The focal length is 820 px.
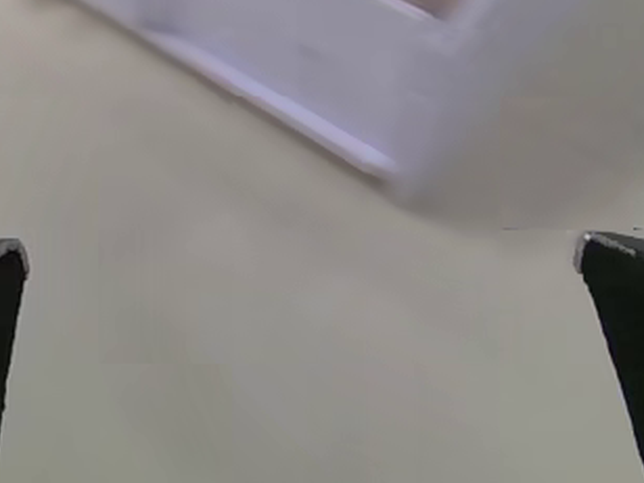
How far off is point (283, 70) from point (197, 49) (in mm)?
40

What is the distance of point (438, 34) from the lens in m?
0.229

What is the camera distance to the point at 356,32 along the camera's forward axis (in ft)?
0.804

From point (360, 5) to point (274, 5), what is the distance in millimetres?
34

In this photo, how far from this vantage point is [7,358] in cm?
9.1

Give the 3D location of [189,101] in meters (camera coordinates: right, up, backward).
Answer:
(-0.049, 0.052, -0.296)

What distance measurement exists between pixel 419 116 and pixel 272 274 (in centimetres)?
6.5

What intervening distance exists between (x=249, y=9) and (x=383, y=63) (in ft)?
0.170

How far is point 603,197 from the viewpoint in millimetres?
290

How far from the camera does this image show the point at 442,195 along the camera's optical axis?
0.925 ft

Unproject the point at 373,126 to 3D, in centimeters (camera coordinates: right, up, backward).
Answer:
(1.6, 3.7, -26.5)

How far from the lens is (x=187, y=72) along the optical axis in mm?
305

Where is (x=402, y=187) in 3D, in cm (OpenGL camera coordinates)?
(2.6, 1.8, -27.2)

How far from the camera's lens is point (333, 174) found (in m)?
0.283

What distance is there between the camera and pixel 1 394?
3.50 inches

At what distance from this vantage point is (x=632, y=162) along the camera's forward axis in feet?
0.994
